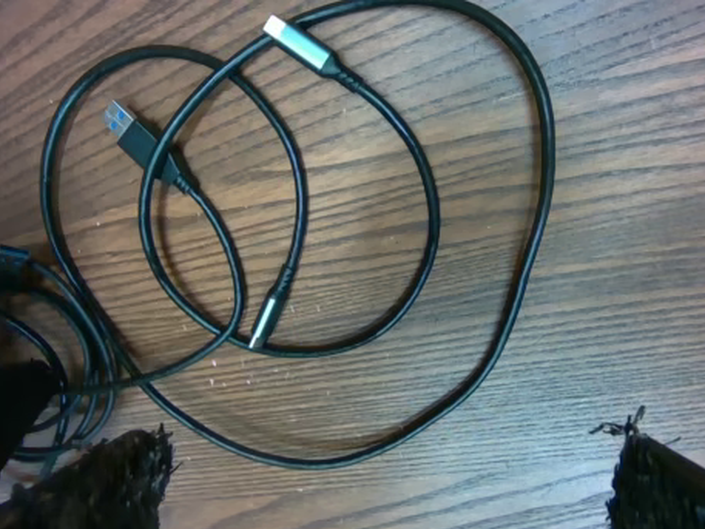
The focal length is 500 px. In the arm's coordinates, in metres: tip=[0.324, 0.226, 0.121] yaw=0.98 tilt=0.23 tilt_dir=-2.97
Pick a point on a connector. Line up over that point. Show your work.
Connector: pixel (139, 136)
Where the gripper would land: (444, 280)
Offset right in the picture ≈ -0.137 m
Offset up in the picture ≈ 0.059 m
Picture right, in the arm's axes = (cos(yaw), sin(yaw)) = (cos(0.98), sin(0.98)) = (0.557, 0.830)
Picture up, in the arm's axes = (-sin(yaw), cos(yaw)) = (-0.830, 0.557)
Move = offset right × picture right + offset up × picture up = -0.137 × (0.557, 0.830) + 0.059 × (-0.830, 0.557) = (-0.125, -0.081) m
Target = tip + move = (0.324, 0.226) + (-0.125, -0.081) = (0.199, 0.145) m
Distance to move = √((-0.125)² + (-0.081)²) = 0.149 m
Lined up before moving (within 0.02 m)? 0.149 ≥ 0.02, so no
